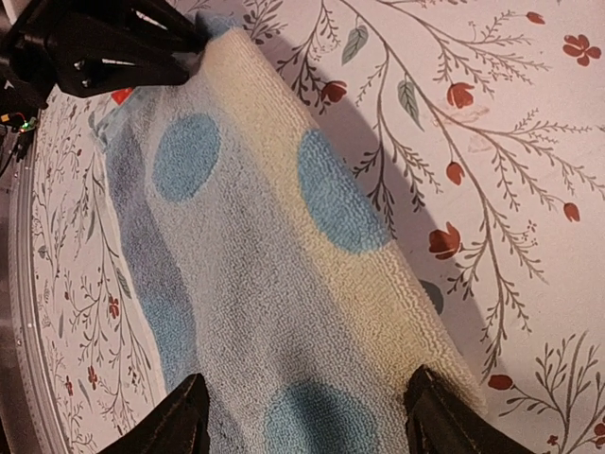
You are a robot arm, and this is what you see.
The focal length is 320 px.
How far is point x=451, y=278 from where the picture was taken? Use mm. 99 mm.
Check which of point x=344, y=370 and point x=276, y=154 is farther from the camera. Point x=276, y=154.
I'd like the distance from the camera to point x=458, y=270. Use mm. 98 mm.
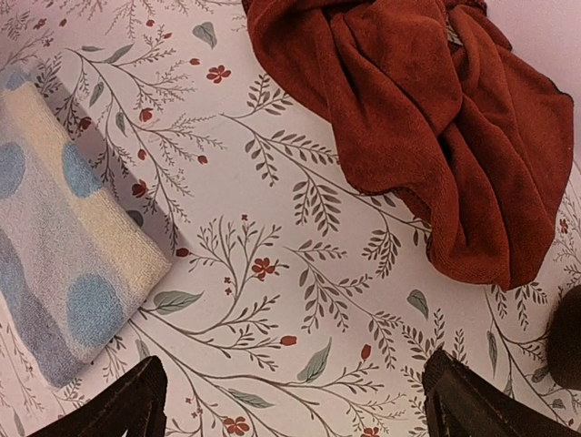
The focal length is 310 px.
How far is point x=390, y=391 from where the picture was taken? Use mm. 177 mm.
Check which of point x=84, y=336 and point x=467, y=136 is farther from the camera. Point x=467, y=136.
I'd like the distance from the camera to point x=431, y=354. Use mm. 183 mm.
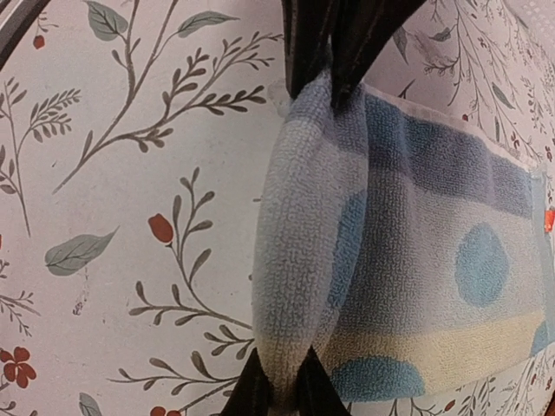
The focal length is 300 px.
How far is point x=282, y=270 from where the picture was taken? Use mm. 78 mm.
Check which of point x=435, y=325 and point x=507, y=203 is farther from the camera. Point x=507, y=203.
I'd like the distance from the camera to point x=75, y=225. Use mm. 88 mm.
